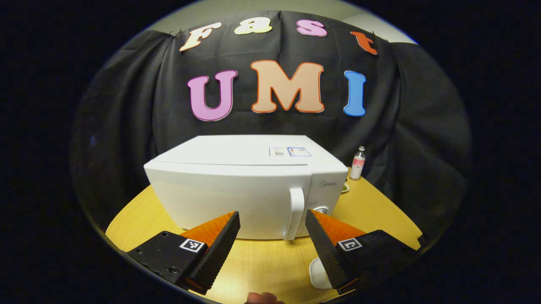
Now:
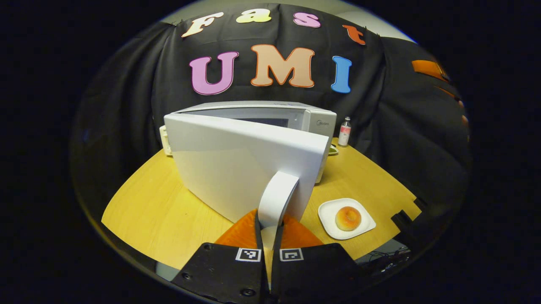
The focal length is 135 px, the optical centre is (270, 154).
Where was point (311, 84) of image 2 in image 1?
[320, 108]
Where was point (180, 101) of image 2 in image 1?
[181, 126]
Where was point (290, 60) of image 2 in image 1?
[295, 79]
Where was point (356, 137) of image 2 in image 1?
[370, 164]
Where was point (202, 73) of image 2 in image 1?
[201, 95]
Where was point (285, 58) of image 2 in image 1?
[289, 77]
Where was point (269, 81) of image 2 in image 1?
[273, 106]
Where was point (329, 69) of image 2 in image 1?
[341, 88]
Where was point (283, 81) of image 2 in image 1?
[288, 106]
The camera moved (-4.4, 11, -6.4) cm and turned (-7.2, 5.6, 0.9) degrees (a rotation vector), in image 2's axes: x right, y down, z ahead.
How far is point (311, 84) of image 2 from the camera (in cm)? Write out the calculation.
Same point in image 1: (320, 108)
Lens distortion: too large to triangulate
Depth ≈ 63.8 cm
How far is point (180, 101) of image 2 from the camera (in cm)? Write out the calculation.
Same point in image 1: (181, 126)
Lens distortion: too large to triangulate
Depth ≈ 62.8 cm
